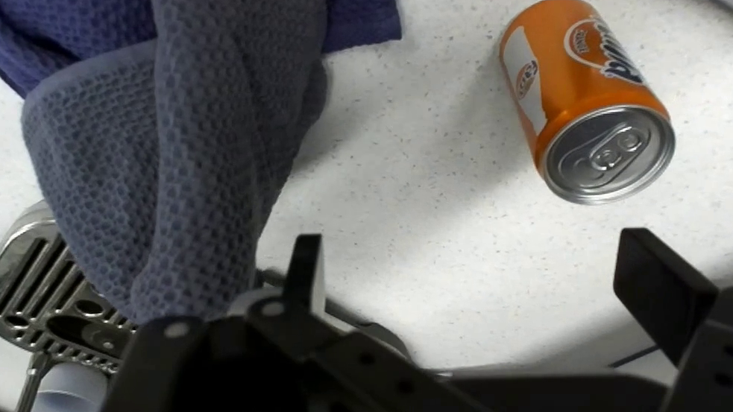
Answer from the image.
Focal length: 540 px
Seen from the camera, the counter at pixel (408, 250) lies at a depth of four hundred twenty-six millimetres.
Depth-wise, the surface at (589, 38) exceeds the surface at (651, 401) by one hundred fifty-nine millimetres.
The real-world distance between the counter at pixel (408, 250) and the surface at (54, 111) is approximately two hundred sixty-five millimetres.
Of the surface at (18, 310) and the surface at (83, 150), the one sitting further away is the surface at (18, 310).
